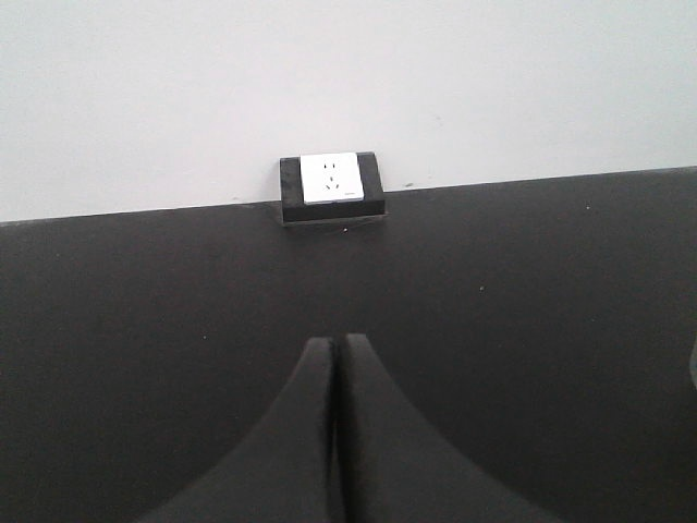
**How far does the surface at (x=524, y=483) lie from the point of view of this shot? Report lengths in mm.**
363 millimetres.

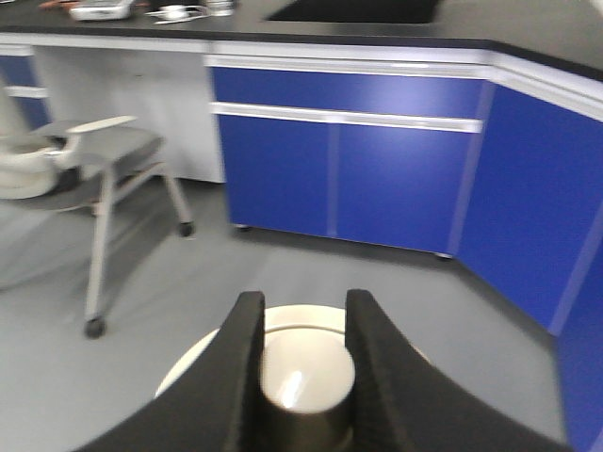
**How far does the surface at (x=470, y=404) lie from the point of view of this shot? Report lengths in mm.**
69 millimetres.

